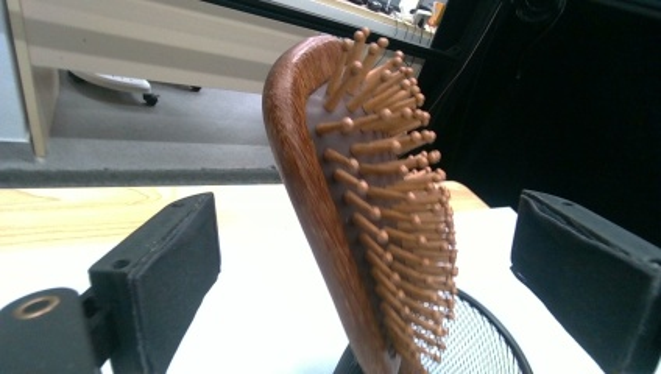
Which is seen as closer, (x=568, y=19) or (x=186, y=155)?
(x=568, y=19)

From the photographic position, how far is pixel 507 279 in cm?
38.8

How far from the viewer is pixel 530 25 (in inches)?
46.74

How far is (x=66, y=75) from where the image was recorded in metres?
1.584

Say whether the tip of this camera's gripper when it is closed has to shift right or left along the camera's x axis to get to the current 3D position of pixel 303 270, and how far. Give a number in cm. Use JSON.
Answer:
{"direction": "left", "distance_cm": 3.4}

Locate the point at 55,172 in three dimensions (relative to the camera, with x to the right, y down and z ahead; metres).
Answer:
(-0.916, -0.047, 1.115)

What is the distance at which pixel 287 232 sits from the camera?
0.333 meters

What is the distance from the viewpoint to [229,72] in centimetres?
126.6

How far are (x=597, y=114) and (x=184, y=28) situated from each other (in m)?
1.349

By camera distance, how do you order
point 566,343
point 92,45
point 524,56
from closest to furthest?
1. point 566,343
2. point 92,45
3. point 524,56

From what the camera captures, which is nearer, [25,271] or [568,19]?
[25,271]

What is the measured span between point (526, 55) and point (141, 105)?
167.7 cm

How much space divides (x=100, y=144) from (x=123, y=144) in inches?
3.09

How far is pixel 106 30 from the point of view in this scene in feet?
3.337

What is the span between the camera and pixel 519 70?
4.137ft

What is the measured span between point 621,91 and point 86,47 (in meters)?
1.618

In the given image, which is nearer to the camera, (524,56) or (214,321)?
(214,321)

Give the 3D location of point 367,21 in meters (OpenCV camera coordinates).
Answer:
(0.143, -0.632, 1.285)

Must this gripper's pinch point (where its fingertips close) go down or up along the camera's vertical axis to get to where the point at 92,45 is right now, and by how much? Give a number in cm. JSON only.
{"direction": "up", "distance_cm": 43.9}

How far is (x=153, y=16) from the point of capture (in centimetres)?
104.0

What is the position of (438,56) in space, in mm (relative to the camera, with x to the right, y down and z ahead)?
(395, -469, 1218)

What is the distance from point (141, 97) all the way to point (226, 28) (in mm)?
780

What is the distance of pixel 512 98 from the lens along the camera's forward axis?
129.4cm

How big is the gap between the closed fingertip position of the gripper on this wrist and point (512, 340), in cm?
12.9

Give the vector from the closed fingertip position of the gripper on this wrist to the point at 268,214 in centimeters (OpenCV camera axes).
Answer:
(-7.5, 2.3, 24.2)

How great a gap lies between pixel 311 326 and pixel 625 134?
3.874ft

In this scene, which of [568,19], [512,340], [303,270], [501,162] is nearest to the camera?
[512,340]
